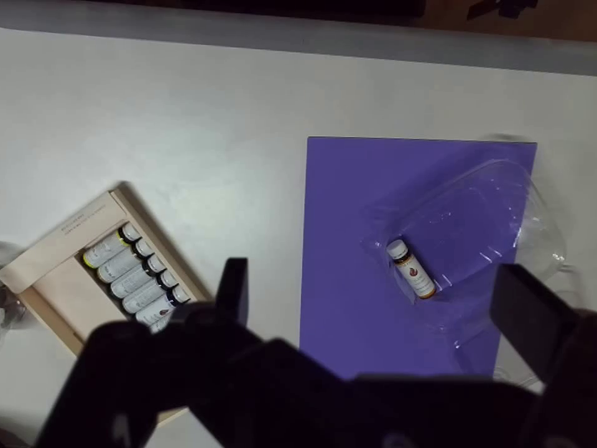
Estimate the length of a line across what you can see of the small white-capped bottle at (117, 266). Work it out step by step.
Real size ≈ 7.5 cm
Opposite edges: (99, 278), (149, 245)
Apparent size = √((149 - 99)² + (278 - 245)²) = 60 px
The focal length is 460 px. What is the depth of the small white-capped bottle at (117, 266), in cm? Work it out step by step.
Depth = focal length · real size / apparent size = 460 · 7.5 / 60 = 57.5 cm
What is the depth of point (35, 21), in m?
0.484
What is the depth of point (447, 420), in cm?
8.5
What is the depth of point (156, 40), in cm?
48.9
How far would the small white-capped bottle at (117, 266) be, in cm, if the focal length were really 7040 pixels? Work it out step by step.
Depth = focal length · real size / apparent size = 7040 · 7.5 / 60 = 880.0 cm
